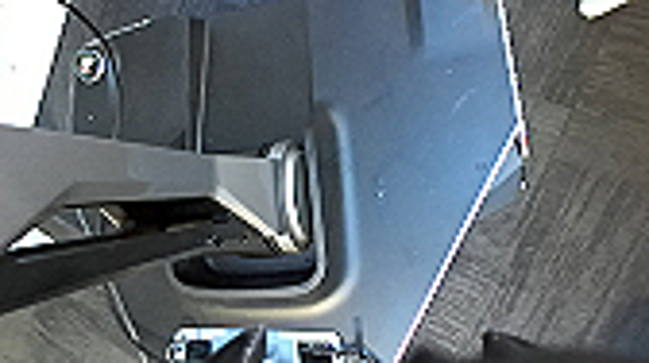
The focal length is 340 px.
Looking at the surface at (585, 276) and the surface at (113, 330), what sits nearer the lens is the surface at (585, 276).
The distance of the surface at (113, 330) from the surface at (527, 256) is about 97 cm.
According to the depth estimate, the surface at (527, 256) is 64 cm from the camera.
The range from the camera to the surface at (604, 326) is 61 cm.
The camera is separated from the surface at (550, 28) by 62 cm.
